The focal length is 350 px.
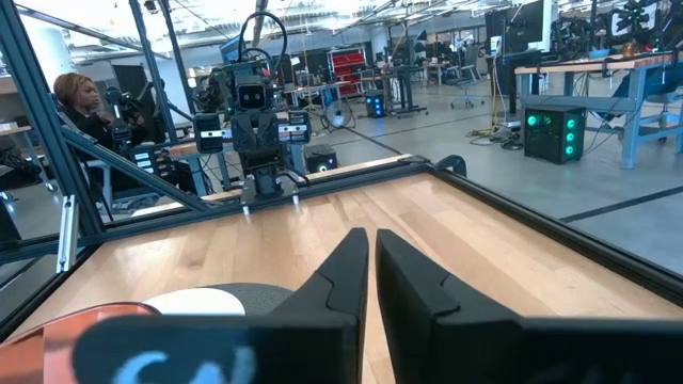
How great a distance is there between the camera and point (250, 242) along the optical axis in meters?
0.61

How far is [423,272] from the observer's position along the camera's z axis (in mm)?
75

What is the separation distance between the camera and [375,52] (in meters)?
4.81

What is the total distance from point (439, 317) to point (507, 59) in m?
3.98

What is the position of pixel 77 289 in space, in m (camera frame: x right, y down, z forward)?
(-0.419, 0.161, 0.548)

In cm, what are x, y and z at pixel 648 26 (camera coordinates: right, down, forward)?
(227.9, -120.4, 254.2)

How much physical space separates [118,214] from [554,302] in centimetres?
85.7

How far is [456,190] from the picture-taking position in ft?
2.24

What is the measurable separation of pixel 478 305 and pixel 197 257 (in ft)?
1.96

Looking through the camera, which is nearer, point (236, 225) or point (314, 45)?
point (236, 225)

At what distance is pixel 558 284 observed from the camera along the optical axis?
15.42 inches

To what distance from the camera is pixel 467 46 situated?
480.2 cm

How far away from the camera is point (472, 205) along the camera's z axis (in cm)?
60.6

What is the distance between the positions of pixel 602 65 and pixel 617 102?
1.296 feet

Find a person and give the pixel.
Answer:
(78, 98)

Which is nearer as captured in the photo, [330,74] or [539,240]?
[539,240]

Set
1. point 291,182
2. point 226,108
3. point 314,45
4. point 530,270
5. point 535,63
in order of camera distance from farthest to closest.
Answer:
point 314,45 → point 535,63 → point 291,182 → point 226,108 → point 530,270

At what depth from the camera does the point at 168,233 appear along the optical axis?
707 millimetres
